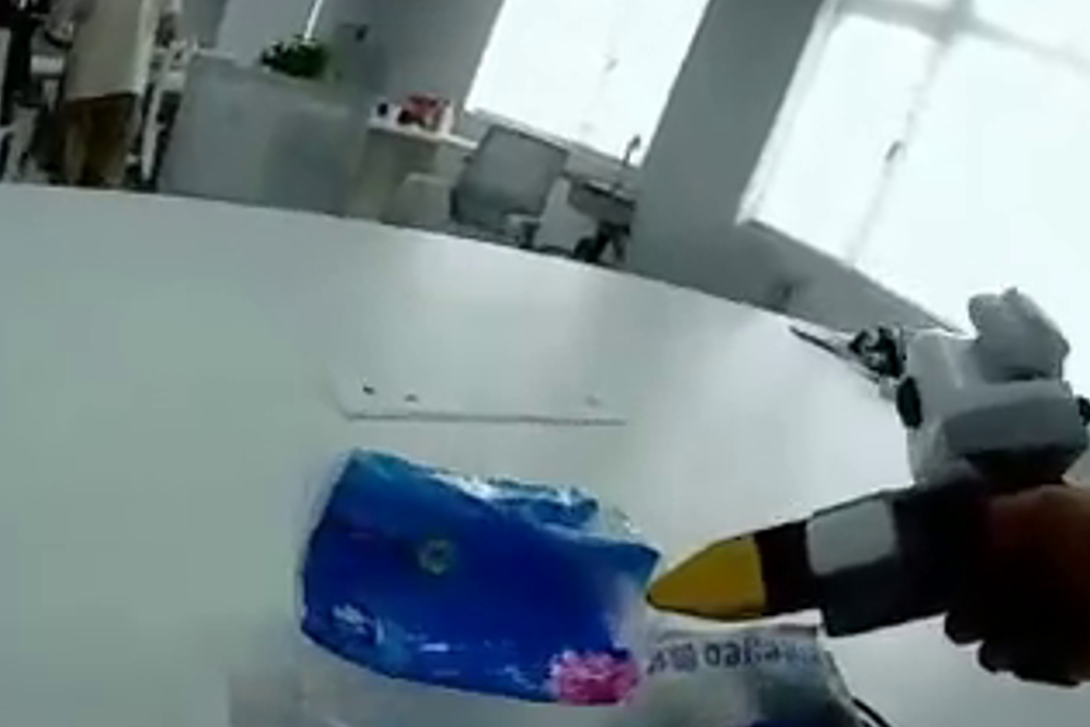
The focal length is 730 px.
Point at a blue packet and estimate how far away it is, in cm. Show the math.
Location: (444, 579)
Opposite edges: (457, 686), (496, 478)
Size in pixels = √((496 - 457)² + (686 - 478)²) = 212 px
Physical size ≈ 7.8 cm
Depth = focal length × physical size / size in pixels = 730 × 7.8 / 212 = 26.9 cm
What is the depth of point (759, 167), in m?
2.775
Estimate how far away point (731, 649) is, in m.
0.332
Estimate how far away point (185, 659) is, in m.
0.263
